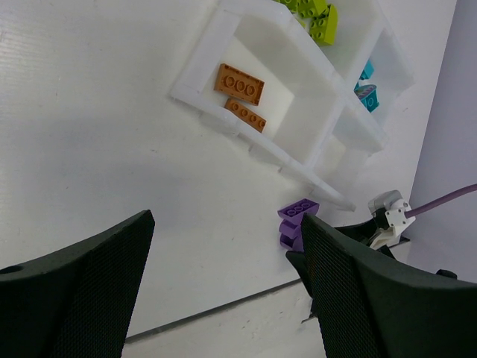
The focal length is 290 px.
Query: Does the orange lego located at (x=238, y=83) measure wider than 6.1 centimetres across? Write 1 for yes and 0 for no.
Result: 0
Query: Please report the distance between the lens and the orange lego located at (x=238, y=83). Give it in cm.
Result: Somewhere near 36 centimetres.
